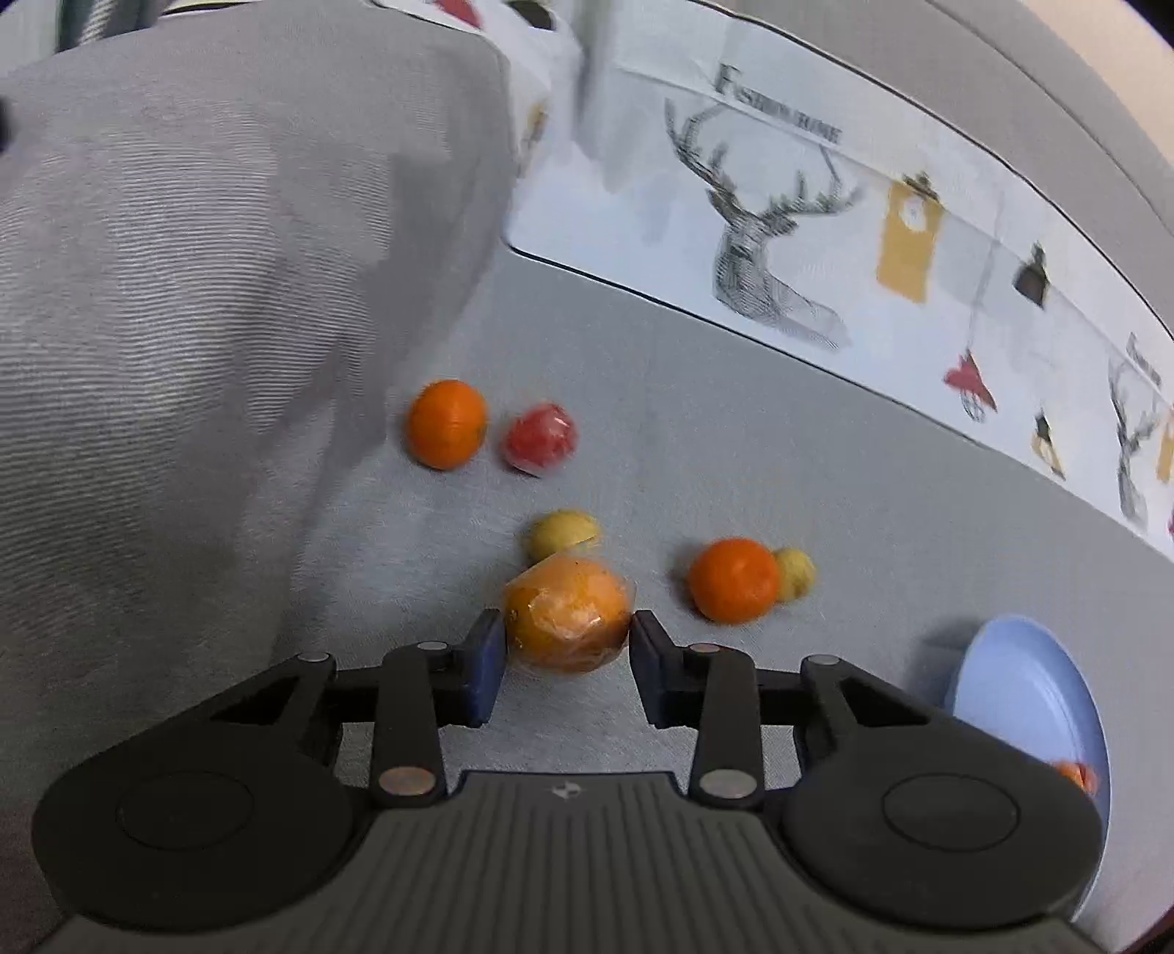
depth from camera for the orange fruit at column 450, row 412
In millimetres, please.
Approximately 216 mm.
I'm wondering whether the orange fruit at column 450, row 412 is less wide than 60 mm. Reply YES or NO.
YES.
